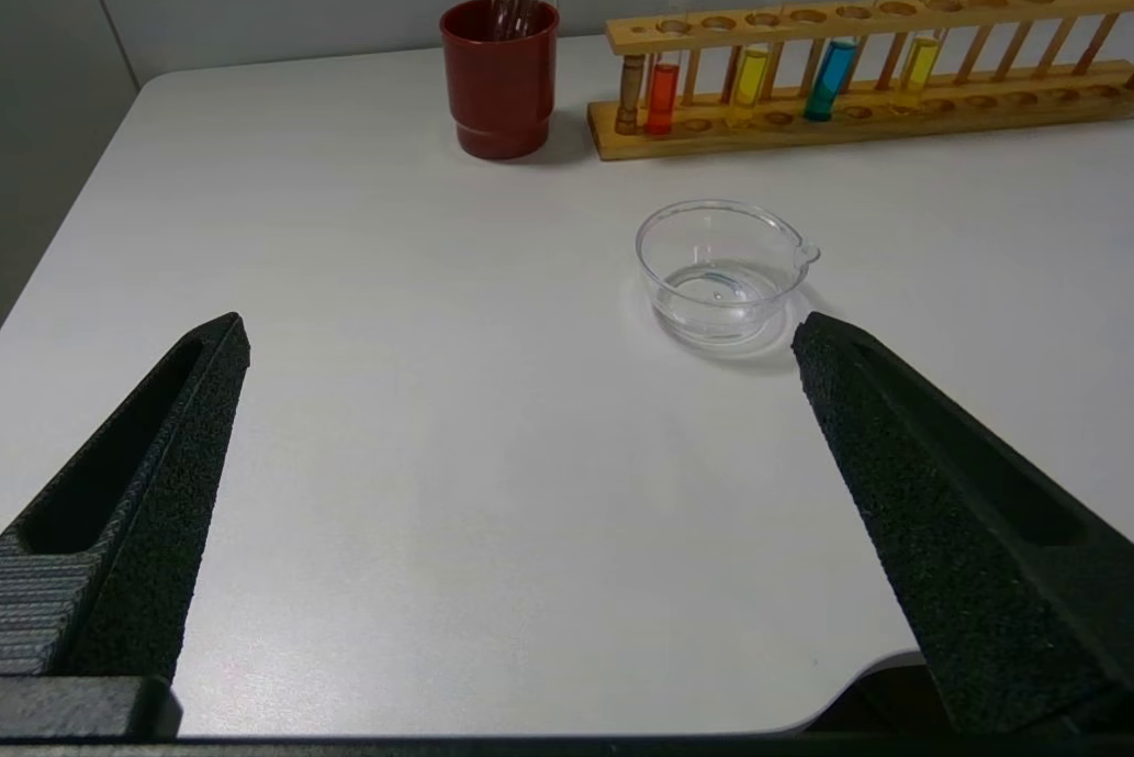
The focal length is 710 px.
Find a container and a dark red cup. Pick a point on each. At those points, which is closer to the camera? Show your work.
Container: at (725, 271), depth: about 41.4 cm
Dark red cup: at (501, 76), depth: about 46.9 cm
Compare the depths: 41.4 < 46.9
Closer to the camera: container
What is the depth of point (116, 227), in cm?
49.9
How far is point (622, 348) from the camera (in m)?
0.38
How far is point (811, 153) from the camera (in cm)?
49.2
